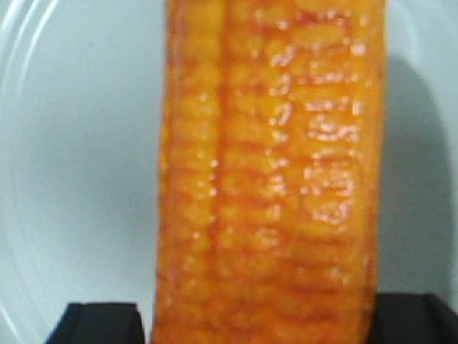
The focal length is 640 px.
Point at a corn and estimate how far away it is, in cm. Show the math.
Position in the image: (271, 132)
Endpoints: (159, 184), (375, 194)
Apparent span = sqrt((375 - 159)^2 + (194 - 184)^2) = 216 px
Actual span ≈ 3.5 cm
Distance = focal length * actual span / apparent span = 640 * 3.5 / 216 = 10.4 cm
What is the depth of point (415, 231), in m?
0.165
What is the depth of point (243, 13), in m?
0.099
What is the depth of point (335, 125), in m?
0.098
